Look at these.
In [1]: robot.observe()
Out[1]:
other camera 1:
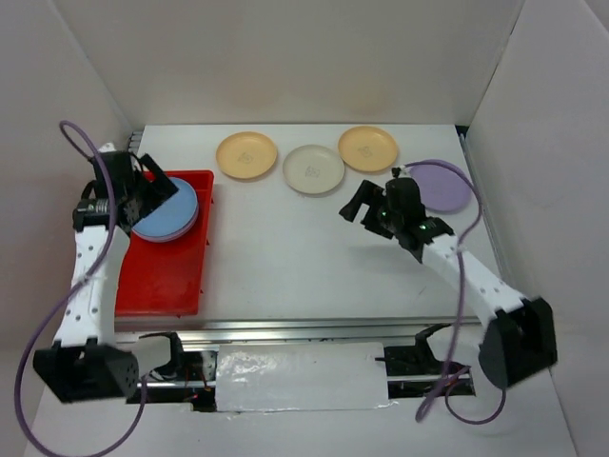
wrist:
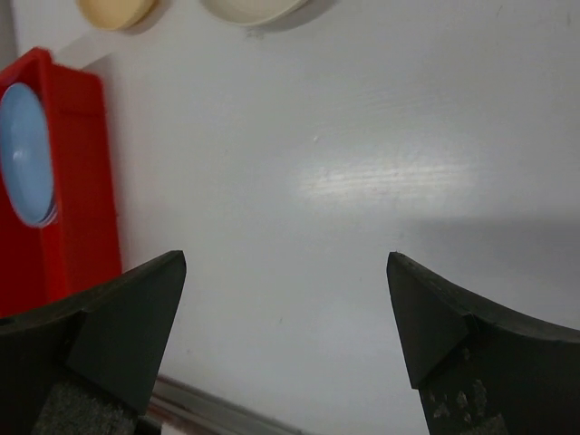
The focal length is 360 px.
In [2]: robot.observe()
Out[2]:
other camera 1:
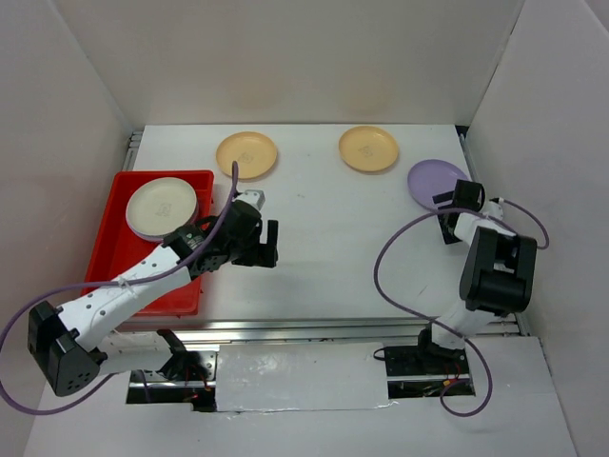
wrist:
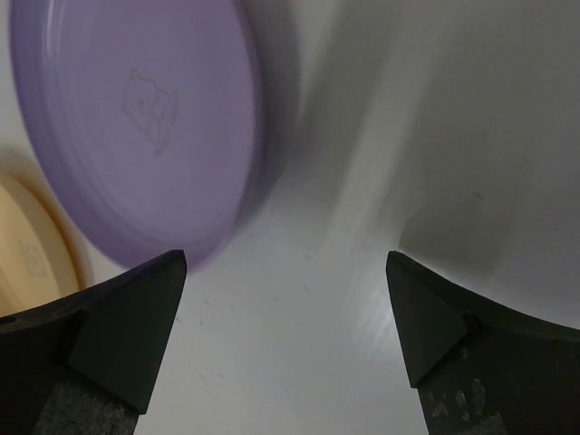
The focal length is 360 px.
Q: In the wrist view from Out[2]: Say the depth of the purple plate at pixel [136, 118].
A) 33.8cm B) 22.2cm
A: B
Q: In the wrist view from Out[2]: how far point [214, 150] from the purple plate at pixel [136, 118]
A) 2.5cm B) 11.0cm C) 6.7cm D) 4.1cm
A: C
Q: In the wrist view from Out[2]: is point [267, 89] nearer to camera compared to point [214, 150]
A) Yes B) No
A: A
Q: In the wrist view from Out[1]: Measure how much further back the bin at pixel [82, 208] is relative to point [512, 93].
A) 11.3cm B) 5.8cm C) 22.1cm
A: C
